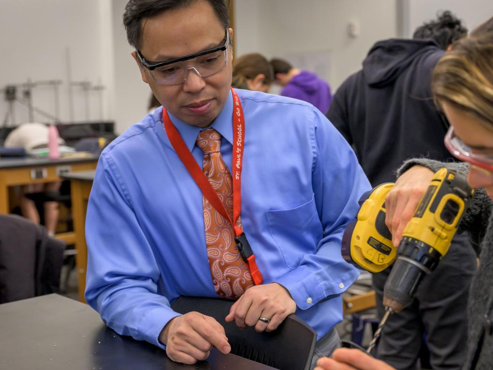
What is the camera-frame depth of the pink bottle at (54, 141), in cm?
552.7
